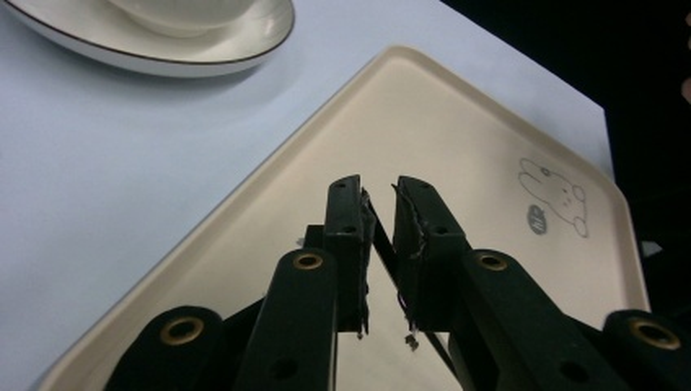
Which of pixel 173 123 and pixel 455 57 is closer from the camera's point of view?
pixel 173 123

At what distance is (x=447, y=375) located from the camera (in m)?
0.171

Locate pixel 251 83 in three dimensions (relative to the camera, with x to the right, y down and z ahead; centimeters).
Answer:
(-6.4, -7.8, 24.6)

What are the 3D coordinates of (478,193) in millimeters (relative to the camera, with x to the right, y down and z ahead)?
(102, -2, 267)

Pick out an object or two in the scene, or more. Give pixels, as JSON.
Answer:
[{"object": "thin handle", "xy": [383, 237]}]

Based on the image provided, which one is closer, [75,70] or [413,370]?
[413,370]

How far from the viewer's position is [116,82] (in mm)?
202

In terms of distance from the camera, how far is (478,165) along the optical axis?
0.289 meters

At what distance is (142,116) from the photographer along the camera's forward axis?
0.195 metres

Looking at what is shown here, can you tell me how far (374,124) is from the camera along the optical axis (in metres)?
0.267

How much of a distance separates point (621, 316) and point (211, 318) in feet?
0.223

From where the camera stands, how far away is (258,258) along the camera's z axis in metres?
0.170

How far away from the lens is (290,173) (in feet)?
0.684

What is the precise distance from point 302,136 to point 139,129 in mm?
89

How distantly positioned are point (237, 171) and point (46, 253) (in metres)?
0.090

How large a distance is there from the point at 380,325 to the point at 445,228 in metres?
0.111

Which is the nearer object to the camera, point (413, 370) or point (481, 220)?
point (413, 370)

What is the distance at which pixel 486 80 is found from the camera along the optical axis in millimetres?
394
